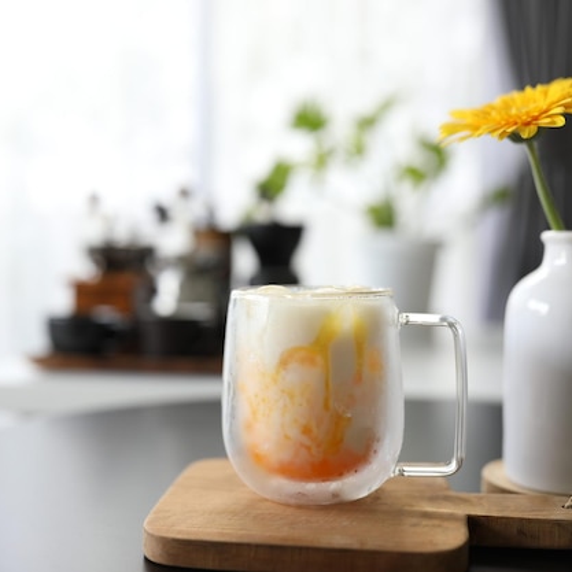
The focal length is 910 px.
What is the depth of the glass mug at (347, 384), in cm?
61.9
